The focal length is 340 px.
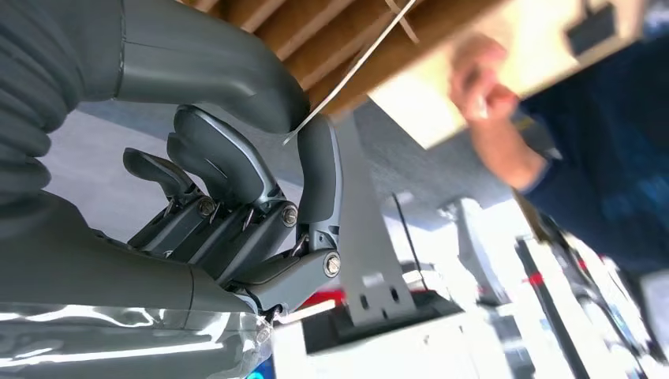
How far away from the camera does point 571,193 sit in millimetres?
572

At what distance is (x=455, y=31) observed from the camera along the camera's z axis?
8.12 inches

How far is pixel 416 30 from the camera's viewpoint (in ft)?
0.741

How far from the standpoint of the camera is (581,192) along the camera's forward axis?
0.573 m

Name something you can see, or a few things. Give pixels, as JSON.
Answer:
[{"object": "card", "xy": [348, 77]}]

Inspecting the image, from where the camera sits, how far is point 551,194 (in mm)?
576

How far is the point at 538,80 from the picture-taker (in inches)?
18.46

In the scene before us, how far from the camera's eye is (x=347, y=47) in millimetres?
228
